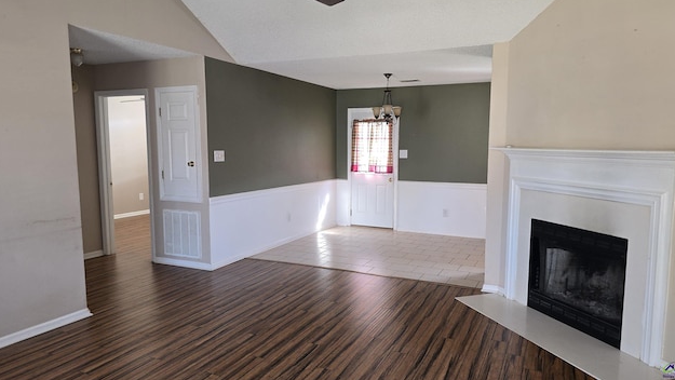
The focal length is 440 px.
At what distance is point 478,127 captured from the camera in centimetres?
654

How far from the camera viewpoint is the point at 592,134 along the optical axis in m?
3.20

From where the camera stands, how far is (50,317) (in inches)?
133

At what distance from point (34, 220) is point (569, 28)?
4270 millimetres

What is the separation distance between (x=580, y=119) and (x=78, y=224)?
13.2 feet

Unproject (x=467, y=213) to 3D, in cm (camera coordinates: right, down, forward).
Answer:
(199, 36, 674)

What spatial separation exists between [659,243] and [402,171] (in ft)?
15.1

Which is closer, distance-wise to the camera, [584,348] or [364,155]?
[584,348]

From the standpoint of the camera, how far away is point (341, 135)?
761cm

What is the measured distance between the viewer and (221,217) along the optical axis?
5.07 m

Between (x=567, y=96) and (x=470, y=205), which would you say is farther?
(x=470, y=205)

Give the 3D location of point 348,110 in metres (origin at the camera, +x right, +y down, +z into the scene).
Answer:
(0.19, -1.36, 7.50)

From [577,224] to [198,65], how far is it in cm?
392

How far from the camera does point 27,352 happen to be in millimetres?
3032

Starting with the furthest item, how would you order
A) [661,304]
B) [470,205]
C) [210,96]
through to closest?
[470,205] → [210,96] → [661,304]

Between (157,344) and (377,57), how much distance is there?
339 cm

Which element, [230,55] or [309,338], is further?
[230,55]

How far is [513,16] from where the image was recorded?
12.0 ft

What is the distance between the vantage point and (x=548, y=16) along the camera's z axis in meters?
3.52

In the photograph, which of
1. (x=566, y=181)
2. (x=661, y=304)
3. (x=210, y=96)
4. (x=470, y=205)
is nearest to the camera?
(x=661, y=304)

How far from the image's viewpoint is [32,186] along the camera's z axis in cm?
323

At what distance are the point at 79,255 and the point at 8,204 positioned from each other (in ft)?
2.23

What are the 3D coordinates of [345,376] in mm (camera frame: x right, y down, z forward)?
(47, 1143, 2702)
